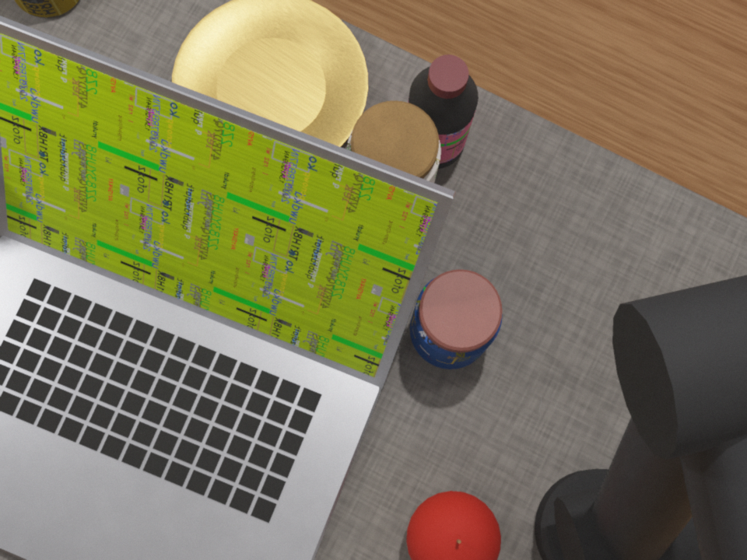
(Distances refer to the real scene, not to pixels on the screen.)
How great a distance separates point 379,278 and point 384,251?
27 mm

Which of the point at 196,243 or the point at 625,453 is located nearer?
the point at 625,453

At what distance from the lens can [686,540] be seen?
0.652 metres

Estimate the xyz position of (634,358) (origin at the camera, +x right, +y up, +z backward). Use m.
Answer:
(0.123, -0.037, -0.450)

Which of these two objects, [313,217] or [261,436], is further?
[261,436]

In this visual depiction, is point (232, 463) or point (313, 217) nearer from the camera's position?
point (313, 217)

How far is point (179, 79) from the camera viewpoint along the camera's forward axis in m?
0.843

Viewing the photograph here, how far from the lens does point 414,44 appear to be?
1642 millimetres

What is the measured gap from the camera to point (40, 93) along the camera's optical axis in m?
0.691

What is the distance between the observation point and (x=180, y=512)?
30.13 inches

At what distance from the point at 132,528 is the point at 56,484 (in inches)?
2.82

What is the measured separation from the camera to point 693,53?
1647mm

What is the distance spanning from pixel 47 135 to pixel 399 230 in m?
0.277

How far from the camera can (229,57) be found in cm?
86.1

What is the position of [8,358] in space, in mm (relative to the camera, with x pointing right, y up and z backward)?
(-302, -65, -789)

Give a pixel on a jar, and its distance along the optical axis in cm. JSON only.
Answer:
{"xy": [455, 319], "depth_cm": 71.8}

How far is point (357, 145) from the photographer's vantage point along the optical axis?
2.337ft

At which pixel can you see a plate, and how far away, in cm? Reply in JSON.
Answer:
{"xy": [278, 64], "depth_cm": 86.0}

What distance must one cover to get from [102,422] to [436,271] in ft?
1.005
